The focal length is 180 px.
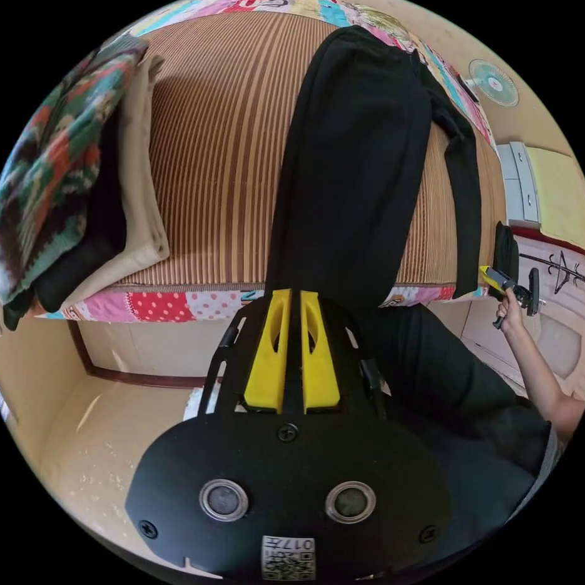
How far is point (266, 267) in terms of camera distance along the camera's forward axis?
0.773 ft

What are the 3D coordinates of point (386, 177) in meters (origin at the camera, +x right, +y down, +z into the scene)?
(0.158, -0.194, 0.234)

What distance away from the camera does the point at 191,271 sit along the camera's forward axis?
214 mm

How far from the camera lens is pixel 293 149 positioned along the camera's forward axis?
0.194 m

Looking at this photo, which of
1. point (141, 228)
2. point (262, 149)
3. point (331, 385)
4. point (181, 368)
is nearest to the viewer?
point (331, 385)

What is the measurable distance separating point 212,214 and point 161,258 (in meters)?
0.085

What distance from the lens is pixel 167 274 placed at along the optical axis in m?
0.207

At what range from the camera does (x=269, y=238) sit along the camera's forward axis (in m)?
0.226

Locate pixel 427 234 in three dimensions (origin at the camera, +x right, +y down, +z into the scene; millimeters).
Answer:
(274, -120, 286)

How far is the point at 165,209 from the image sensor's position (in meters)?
0.187

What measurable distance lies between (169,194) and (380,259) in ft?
1.078

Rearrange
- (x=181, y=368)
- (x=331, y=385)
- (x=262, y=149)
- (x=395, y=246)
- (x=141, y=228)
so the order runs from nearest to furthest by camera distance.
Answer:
(x=331, y=385), (x=141, y=228), (x=262, y=149), (x=395, y=246), (x=181, y=368)

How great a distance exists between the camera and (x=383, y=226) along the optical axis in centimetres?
25.4

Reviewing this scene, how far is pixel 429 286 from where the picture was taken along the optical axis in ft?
1.037

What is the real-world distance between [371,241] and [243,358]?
25.6cm

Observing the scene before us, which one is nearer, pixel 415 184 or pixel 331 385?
pixel 331 385

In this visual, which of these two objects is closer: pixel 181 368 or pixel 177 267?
pixel 177 267

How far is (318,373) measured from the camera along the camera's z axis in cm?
6.9

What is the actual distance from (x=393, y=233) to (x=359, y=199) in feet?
0.279

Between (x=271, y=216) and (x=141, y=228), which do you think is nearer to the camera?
(x=141, y=228)

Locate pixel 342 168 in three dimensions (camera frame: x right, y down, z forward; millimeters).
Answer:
(73, -183, 216)

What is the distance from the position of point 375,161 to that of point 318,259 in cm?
19.9

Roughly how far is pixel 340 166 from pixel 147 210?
10.25 inches
